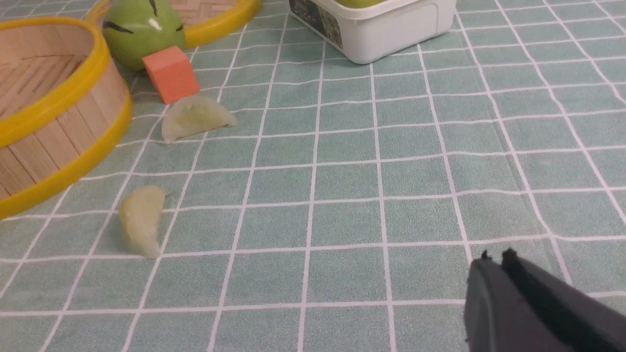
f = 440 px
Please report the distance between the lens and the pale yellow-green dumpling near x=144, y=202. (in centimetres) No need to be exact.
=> Approximately 30 centimetres.
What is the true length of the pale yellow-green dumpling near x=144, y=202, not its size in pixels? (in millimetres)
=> close to 46 millimetres
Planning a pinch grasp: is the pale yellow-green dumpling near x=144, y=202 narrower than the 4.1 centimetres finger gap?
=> yes
